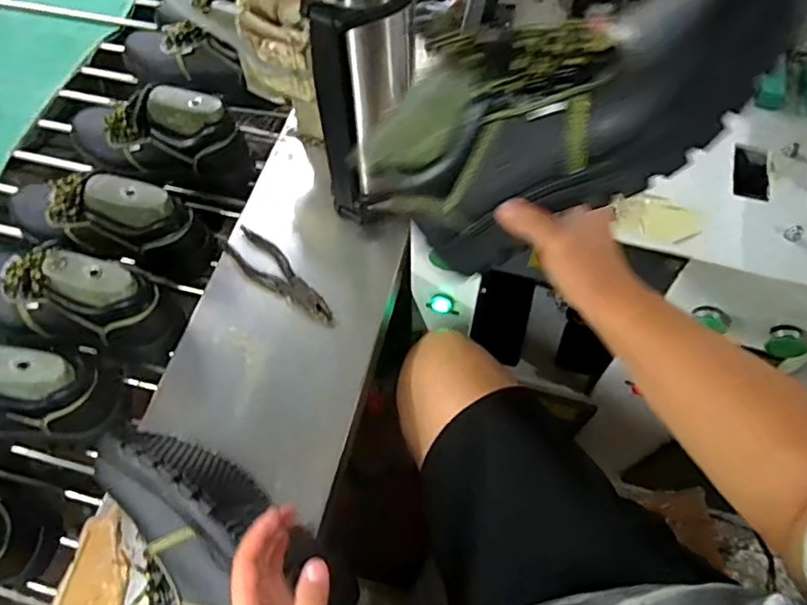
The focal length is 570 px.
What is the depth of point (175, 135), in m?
0.808
